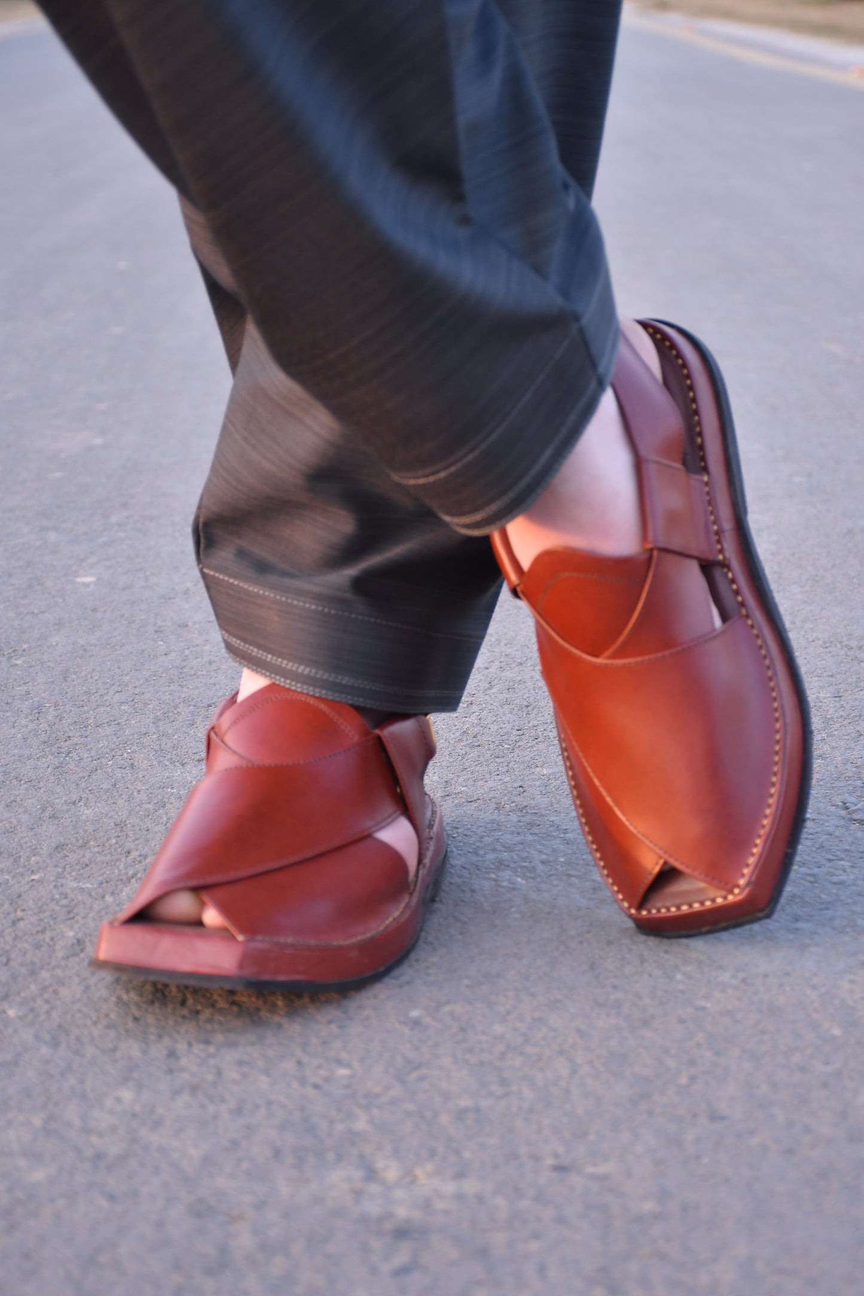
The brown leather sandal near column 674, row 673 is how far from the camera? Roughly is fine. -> 86 centimetres
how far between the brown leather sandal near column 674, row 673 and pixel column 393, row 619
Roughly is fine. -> 13 centimetres
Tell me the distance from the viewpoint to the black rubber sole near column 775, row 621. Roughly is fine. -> 88 centimetres
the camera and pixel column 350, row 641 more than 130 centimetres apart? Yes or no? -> no
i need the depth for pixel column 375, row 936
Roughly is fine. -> 87 centimetres
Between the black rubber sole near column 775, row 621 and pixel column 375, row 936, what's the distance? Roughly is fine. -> 22 centimetres
